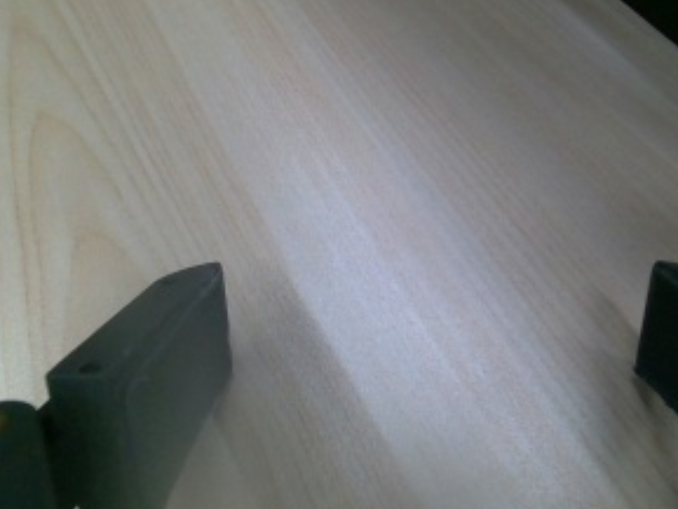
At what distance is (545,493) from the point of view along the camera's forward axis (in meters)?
0.085

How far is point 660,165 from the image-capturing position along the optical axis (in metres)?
0.117

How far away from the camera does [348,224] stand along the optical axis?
0.385ft

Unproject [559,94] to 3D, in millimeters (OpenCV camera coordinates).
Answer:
(59, -42, 131)

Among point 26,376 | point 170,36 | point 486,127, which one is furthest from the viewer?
point 170,36

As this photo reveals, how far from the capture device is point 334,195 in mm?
122

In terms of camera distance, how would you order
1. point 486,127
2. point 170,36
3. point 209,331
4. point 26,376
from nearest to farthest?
point 209,331 < point 26,376 < point 486,127 < point 170,36

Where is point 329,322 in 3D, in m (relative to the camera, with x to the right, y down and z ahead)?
(-0.002, 0.014, 0.106)

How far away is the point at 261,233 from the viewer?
0.389 feet

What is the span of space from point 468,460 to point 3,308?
102 mm

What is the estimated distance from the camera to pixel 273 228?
0.390 ft

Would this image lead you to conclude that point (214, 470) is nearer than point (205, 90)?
Yes

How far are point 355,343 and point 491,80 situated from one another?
82 mm

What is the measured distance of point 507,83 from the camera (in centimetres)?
13.5

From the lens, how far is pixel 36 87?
0.150 meters

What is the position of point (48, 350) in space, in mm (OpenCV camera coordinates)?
(-59, 20, 110)

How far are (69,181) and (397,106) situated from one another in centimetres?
8.4

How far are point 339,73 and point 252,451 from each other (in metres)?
0.100

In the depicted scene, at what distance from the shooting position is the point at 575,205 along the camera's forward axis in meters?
0.113

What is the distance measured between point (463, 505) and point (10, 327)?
98 mm

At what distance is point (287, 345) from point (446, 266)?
0.038m

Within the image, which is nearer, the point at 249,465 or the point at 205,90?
the point at 249,465

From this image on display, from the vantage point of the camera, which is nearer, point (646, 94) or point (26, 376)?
point (26, 376)
